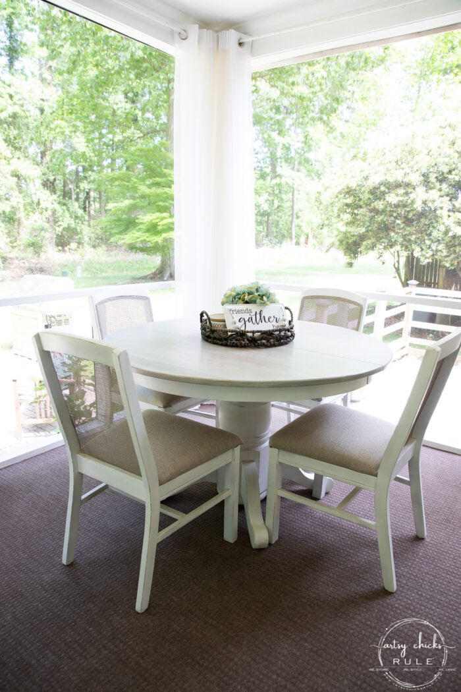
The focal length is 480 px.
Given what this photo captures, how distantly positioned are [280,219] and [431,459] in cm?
204

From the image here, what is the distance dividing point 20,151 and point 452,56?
256cm

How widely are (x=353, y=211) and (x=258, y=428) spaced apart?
188 cm

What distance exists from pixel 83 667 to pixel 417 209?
2941mm

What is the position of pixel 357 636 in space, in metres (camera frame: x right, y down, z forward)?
(0.41, 0.94, 1.56)

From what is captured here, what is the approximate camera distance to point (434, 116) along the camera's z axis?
9.62ft

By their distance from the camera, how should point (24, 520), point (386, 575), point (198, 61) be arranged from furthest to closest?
1. point (198, 61)
2. point (24, 520)
3. point (386, 575)

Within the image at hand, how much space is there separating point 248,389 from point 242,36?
2756 mm

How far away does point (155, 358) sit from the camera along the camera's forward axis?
186cm

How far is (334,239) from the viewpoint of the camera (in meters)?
3.46

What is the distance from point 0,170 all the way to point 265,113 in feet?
6.59

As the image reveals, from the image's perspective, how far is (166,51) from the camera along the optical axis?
323cm

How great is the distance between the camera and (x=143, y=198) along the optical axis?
3.36 m

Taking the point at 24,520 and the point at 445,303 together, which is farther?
the point at 445,303

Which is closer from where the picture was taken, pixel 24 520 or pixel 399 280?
pixel 24 520

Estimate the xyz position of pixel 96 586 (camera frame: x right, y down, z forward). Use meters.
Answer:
(-0.49, 0.88, 1.76)

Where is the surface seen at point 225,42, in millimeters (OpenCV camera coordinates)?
(-33, -2046, 3244)

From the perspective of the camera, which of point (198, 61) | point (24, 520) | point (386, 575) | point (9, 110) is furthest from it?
point (198, 61)

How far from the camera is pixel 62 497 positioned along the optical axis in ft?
7.66

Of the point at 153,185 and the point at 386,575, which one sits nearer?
the point at 386,575

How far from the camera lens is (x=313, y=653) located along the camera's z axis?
149 cm

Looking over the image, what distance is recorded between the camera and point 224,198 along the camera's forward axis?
11.2 ft

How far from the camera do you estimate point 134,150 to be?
10.6 feet
